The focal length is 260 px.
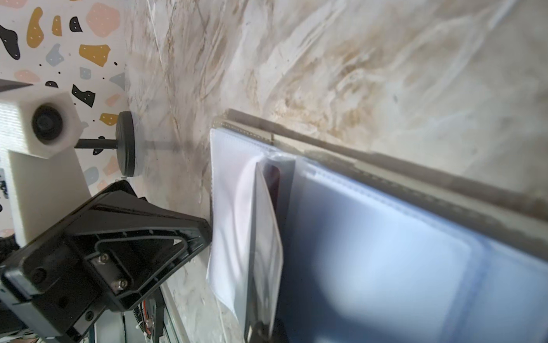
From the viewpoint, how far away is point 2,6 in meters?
0.456

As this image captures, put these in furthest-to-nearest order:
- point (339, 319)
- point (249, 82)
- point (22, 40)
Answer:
point (22, 40)
point (249, 82)
point (339, 319)

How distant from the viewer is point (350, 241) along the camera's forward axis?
8.0cm

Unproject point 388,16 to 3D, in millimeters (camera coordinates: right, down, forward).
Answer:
(32, -40, 76)

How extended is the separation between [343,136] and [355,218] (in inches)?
1.05

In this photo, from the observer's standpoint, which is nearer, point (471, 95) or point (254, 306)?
point (471, 95)

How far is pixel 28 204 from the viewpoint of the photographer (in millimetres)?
147

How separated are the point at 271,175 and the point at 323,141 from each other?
2.4 cm

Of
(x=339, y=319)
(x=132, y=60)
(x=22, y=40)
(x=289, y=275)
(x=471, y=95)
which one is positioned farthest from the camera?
(x=22, y=40)

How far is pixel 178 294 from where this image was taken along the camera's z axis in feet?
0.846

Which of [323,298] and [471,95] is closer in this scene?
[471,95]

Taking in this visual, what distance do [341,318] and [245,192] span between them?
62mm

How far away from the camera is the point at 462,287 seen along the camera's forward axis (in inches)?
2.23

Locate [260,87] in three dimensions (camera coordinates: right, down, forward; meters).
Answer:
(-0.007, -0.038, 0.129)

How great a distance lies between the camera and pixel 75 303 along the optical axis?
15.1 centimetres

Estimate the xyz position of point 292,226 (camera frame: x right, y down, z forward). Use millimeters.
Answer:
(7, 20, 102)

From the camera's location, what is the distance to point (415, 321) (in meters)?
0.064

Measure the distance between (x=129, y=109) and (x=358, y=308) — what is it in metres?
0.526

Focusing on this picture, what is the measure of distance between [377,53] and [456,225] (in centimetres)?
4.9

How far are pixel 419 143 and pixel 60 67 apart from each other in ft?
2.188

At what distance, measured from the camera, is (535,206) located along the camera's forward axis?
2.04 inches

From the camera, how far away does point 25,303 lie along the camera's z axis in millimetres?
132

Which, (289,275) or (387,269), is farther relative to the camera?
(289,275)
